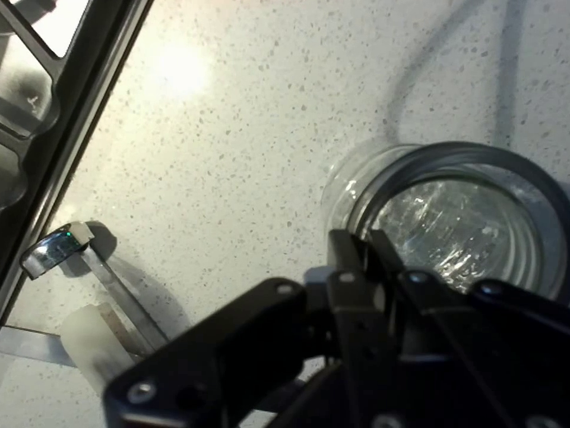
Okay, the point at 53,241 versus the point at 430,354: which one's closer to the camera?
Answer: point at 430,354
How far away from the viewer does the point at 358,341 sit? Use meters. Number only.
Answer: 0.093
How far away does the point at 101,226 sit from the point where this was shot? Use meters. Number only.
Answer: 0.367
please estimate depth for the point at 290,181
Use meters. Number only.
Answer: 0.349
